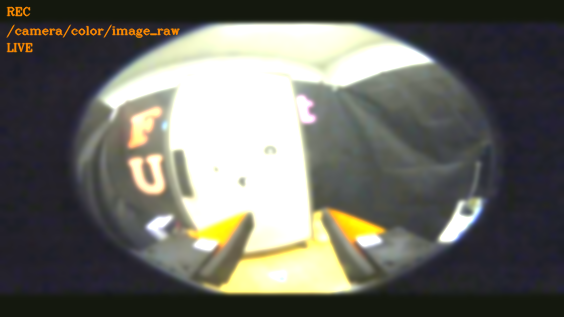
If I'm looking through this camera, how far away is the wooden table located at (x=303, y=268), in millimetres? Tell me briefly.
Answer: Depth: 417 mm.
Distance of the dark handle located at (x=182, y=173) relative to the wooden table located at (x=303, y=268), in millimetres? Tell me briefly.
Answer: Straight line: 560 mm.
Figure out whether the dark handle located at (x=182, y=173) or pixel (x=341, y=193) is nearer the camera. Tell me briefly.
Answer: Closer: the dark handle located at (x=182, y=173)
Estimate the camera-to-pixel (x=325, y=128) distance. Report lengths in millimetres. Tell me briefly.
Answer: About 1161 mm.
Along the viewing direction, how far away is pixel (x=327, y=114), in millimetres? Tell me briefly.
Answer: 1188 mm or so.
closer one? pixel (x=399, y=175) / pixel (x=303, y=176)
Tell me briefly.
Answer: It looks like pixel (x=303, y=176) is nearer.
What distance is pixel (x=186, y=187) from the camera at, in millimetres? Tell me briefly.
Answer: About 281 mm.
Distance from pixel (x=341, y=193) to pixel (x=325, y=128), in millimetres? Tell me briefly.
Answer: Around 656 mm, point to point.
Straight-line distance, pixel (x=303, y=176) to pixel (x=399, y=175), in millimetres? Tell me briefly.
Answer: That's roughly 900 mm.
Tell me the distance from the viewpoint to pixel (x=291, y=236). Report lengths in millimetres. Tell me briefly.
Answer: Roughly 424 mm from the viewpoint.
